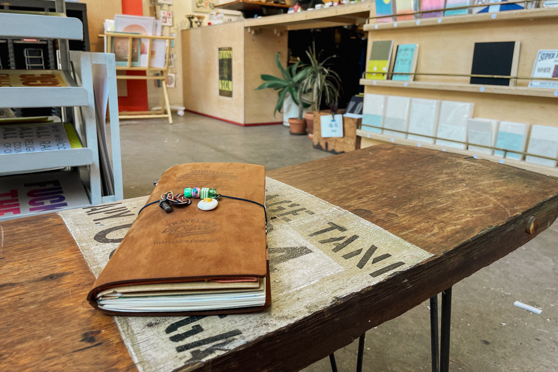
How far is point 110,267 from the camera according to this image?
42 cm

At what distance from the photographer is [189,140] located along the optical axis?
12.1 ft

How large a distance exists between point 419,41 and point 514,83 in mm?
676

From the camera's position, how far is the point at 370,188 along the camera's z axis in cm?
84

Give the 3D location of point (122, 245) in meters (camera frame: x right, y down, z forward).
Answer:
(-0.19, 0.07, 0.47)

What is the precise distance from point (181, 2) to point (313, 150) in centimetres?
388

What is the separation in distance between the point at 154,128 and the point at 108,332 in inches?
164

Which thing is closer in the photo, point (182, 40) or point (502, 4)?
point (502, 4)

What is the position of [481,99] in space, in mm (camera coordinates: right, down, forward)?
(1128, -482, 2131)

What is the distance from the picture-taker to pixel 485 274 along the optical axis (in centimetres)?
149

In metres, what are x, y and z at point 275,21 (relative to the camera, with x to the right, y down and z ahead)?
(-0.03, -1.60, 3.73)

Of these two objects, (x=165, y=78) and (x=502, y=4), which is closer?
(x=502, y=4)

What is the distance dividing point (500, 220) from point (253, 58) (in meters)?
4.18

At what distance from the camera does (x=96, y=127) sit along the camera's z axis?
48.8 inches

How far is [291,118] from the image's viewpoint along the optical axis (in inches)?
165

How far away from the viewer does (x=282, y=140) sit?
3793 mm

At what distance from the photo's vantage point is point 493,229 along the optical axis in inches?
25.6

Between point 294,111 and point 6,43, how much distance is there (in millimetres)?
3016

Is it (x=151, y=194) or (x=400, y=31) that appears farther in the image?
(x=400, y=31)

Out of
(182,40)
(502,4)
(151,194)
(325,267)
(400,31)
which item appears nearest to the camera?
(325,267)

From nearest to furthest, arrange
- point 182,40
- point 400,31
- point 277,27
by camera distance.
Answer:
point 400,31 → point 277,27 → point 182,40

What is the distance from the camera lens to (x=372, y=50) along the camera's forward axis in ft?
8.78

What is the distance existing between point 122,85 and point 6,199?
4206mm
